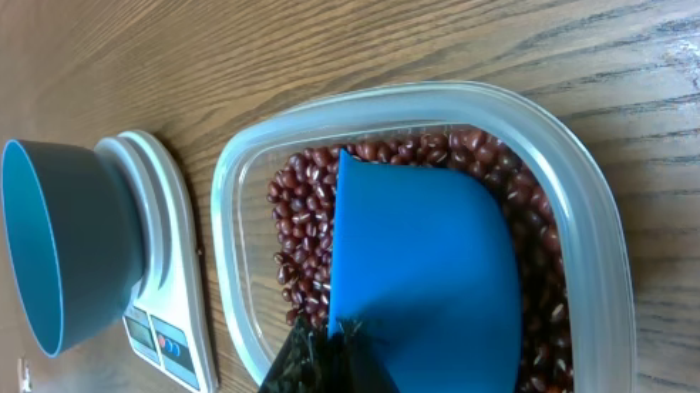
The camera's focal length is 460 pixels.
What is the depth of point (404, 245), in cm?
11.7
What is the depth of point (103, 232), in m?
0.316
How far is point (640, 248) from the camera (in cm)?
15.4
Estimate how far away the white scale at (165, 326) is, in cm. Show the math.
Physical size ≈ 21.9 cm
Opposite edges: (135, 131), (176, 381)
Size in pixels = √((176 - 135)² + (381 - 131)²) = 253 px
Distance = focal length × physical size / size in pixels = 460 × 21.9 / 253 = 39.8 cm
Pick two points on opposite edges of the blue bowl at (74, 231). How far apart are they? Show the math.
Physical size ≈ 13.9 cm
Opposite edges: (59, 145), (90, 336)
Size in pixels = √((90 - 59)² + (336 - 145)²) = 193 px
